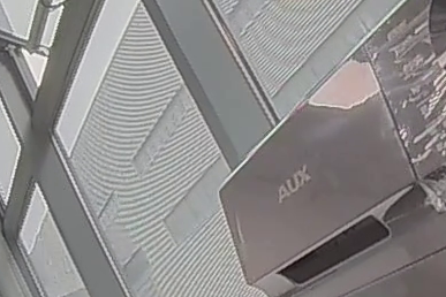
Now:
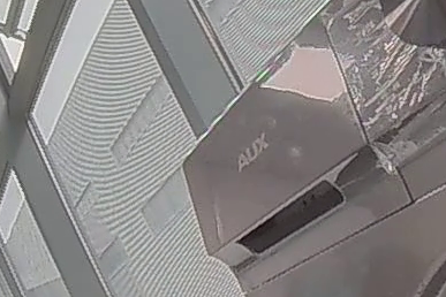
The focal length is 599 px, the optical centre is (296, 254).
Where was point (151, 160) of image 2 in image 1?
[172, 172]
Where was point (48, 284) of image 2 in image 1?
[73, 295]
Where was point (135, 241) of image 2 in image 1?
[161, 255]
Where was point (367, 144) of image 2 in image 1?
[415, 181]
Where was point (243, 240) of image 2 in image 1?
[285, 271]
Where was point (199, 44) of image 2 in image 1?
[224, 59]
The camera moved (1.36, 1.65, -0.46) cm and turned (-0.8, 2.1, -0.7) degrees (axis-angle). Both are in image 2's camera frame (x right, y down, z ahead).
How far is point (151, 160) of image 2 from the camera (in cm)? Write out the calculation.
In image 1: (172, 172)
Lens distortion: small
Corrected for the turn = (172, 172) rotated by (0.8, -2.1, 0.7) degrees = (150, 161)
Shift in x = 150 - 151 = -1 px, too small to triangulate
Depth by eye: about 204.4 cm
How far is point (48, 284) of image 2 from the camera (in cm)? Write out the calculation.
In image 1: (73, 295)
Lens distortion: too large to triangulate
Depth by eye: about 317.3 cm
